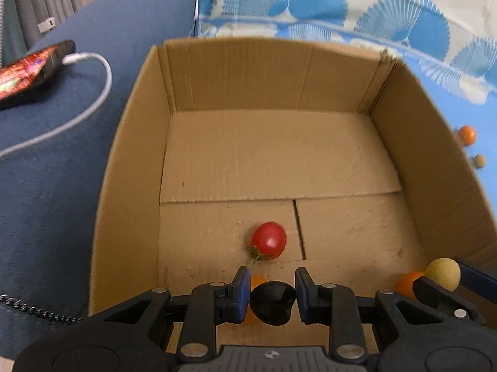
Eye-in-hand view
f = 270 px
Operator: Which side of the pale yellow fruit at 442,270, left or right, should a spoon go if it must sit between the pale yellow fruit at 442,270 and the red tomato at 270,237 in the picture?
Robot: left
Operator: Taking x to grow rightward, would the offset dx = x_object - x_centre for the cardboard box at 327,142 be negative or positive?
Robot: positive
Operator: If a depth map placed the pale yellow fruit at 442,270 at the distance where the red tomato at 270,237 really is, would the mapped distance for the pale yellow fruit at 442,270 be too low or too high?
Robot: too high
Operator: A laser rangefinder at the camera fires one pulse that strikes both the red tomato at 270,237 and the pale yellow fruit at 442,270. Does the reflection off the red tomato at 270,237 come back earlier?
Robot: no
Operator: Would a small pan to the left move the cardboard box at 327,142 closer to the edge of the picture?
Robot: yes
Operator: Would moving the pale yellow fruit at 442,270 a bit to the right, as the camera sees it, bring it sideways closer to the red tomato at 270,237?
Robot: no
